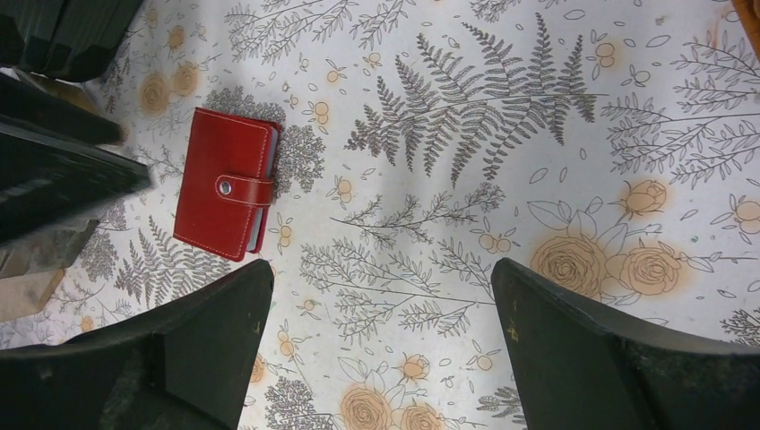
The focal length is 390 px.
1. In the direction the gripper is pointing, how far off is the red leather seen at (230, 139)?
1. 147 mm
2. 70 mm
1.
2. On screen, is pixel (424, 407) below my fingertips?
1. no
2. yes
2.
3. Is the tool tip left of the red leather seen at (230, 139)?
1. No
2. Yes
1.
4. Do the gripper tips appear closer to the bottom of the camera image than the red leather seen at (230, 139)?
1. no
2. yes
2.
